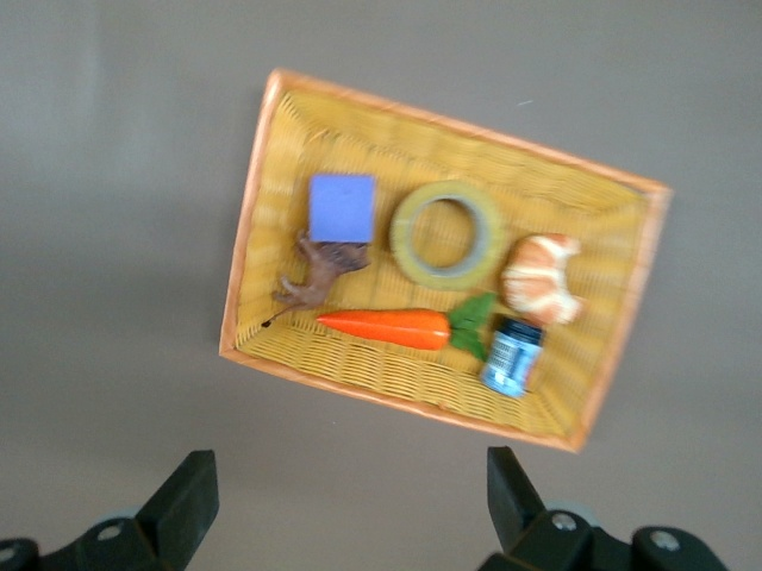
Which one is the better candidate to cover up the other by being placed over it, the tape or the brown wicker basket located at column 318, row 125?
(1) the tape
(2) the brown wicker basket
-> (2)
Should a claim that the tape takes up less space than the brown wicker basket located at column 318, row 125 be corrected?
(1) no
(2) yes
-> (1)
